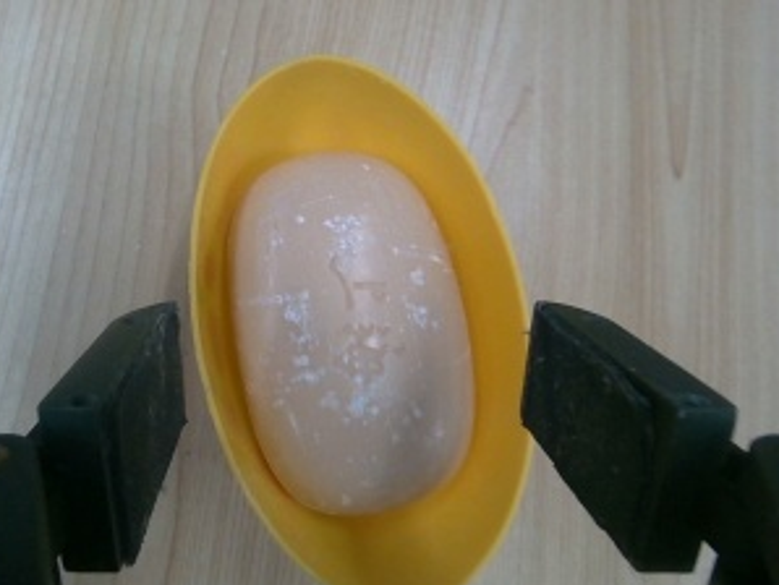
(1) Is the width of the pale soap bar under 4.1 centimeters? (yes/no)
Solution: no
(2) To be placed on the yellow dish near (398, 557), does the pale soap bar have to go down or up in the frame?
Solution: down
